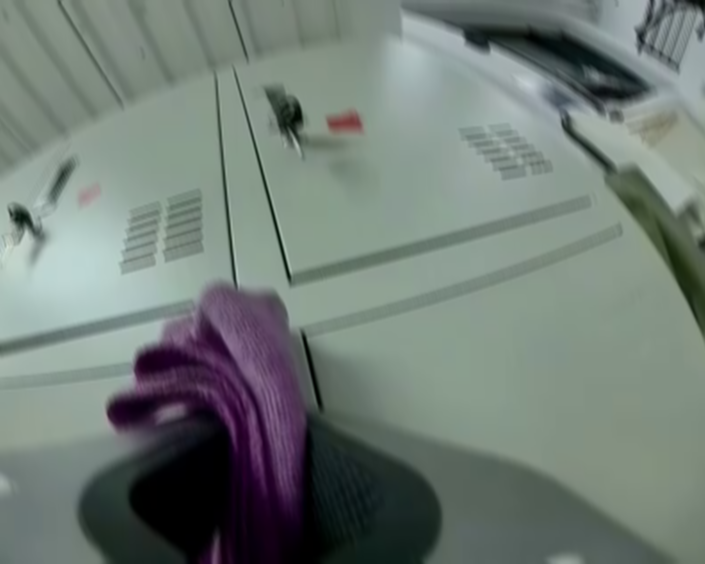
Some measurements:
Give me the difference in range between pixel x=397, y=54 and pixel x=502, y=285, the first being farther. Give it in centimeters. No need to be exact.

20

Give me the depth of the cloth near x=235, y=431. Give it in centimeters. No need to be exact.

8

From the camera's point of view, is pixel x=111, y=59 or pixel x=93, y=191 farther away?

pixel x=111, y=59

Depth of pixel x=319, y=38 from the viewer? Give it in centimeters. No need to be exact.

116

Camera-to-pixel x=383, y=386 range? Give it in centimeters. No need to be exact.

13

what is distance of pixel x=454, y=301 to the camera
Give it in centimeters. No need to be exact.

15

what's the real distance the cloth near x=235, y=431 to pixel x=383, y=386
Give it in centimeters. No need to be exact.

7

